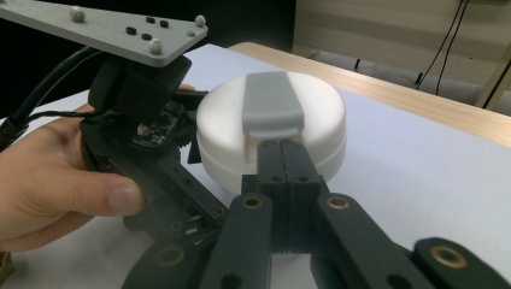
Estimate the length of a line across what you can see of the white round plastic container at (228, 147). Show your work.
Physical size ≈ 7.1 cm
Edges: (198, 141), (345, 117)
Size in pixels = √((345 − 198)² + (141 − 117)²) = 149 px
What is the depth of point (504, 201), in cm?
21.5
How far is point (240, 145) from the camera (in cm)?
9.8
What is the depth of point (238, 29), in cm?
104.3
